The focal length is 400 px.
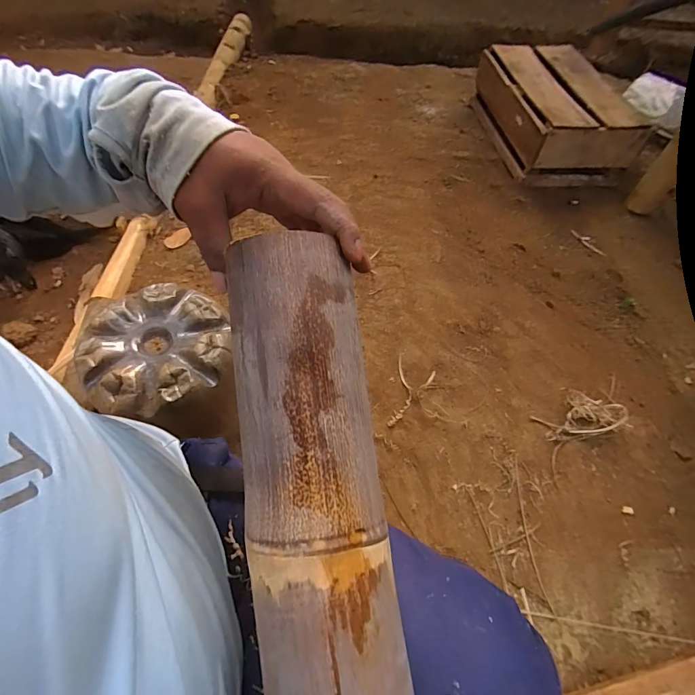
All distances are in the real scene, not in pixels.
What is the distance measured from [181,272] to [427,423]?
0.71 m

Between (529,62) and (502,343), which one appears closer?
(502,343)

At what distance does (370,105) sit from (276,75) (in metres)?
0.41

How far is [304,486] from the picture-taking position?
0.678 feet

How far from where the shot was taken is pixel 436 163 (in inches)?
51.44

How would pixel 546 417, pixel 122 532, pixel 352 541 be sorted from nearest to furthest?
pixel 122 532, pixel 352 541, pixel 546 417

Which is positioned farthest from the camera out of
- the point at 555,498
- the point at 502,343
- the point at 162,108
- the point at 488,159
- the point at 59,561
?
the point at 488,159

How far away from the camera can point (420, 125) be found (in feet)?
4.81

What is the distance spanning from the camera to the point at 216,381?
23.89 inches

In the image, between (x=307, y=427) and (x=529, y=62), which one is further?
(x=529, y=62)

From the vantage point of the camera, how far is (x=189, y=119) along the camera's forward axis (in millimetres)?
245

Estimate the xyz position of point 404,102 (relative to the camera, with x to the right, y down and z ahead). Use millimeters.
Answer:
(225, -961, 1550)

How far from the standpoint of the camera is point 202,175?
0.809ft

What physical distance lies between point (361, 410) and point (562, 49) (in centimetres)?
176.0

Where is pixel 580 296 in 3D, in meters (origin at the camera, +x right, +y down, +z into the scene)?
(0.631, -0.139, 1.071)

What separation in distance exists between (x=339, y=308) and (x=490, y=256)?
3.259ft

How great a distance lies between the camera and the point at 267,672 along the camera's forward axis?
201 millimetres

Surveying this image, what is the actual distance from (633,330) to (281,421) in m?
1.10

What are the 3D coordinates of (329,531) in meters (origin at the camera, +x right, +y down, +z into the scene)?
(-0.009, 0.094, 0.203)

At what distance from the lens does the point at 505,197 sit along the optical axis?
1.26 meters

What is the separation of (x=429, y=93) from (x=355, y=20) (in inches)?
28.44

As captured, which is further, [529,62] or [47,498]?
[529,62]

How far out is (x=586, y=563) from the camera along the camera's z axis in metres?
0.72
